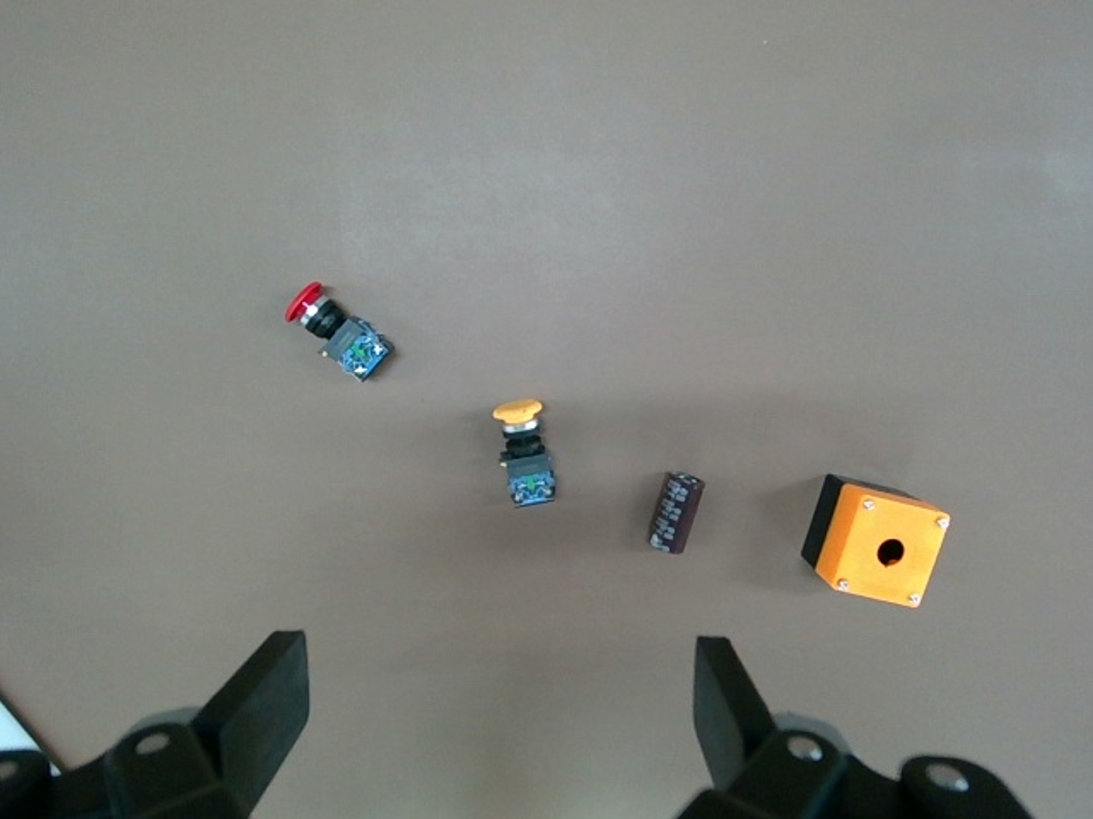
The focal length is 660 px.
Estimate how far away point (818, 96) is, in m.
0.498
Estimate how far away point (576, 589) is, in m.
0.566
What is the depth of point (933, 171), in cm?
50.9
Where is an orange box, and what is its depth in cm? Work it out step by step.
Position in the image: (875, 543)
Endpoints: (858, 596), (889, 492)
Size in the image = sqrt((889 - 858)^2 + (596 - 492)^2) = 109 px
Actual size: about 8.5 cm
Distance from the camera = focal length * actual size / size in the image = 660 * 8.5 / 109 = 51.5 cm
